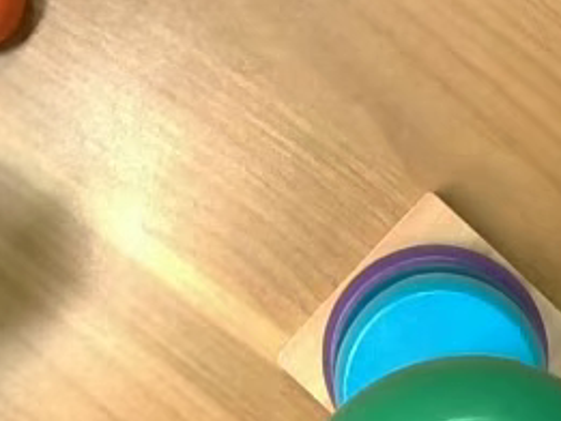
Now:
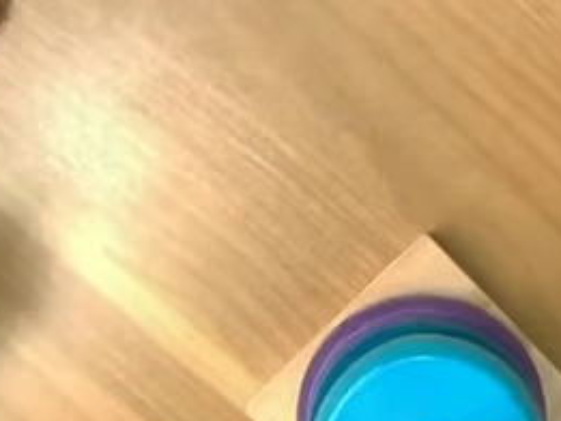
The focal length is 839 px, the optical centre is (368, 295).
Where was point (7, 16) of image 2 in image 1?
[43, 16]
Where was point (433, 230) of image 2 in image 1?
[437, 189]
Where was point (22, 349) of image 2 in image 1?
[71, 318]
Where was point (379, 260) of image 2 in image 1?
[389, 219]
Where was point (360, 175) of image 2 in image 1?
[368, 142]
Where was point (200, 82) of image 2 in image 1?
[219, 66]
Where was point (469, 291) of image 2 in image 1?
[473, 240]
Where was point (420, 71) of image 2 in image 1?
[418, 45]
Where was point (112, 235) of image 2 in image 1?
[147, 210]
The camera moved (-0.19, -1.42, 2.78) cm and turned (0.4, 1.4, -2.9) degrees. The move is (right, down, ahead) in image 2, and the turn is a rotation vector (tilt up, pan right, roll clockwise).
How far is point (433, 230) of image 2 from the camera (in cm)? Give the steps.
Same point in image 1: (437, 189)
Lens distortion: small
Corrected for the turn = (437, 189) rotated by (-0.4, -1.4, 2.9) degrees = (421, 198)
Parallax in y = 198 − 230 = -32 px
Pixels from centre = 198 − 295 = -97 px
Depth = (focal length × move down − pixels from centre × move ahead) ÷ parallax = (839 × (-1.42) − (-97) × 2.78) ÷ (-32) = (-1191.38 − (-269.66)) ÷ (-32) = -921.72 ÷ (-32) = 28.8 cm
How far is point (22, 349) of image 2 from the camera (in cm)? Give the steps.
Same point in image 1: (71, 318)
Lens distortion: small
Corrected for the turn = (71, 318) rotated by (-0.4, -1.4, 2.9) degrees = (47, 308)
Parallax in y = 308 − 349 = -41 px
Pixels from centre = 308 − 295 = 13 px
Depth = (focal length × move down − pixels from centre × move ahead) ÷ parallax = (839 × (-1.42) − 13 × 2.78) ÷ (-41) = (-1191.38 − 36.14) ÷ (-41) = -1227.52 ÷ (-41) = 29.9 cm
